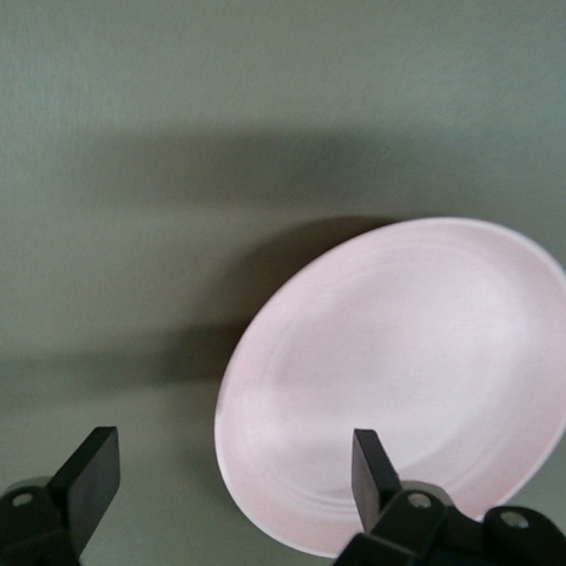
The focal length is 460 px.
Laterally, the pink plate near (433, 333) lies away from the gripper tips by 4 in to the right.
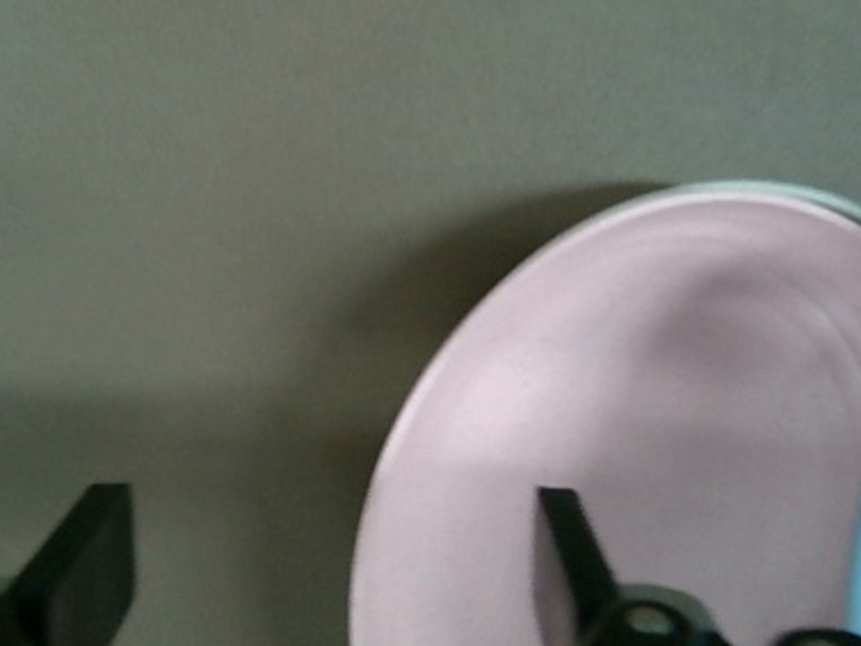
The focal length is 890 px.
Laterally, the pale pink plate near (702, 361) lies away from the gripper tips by 4 in to the right.
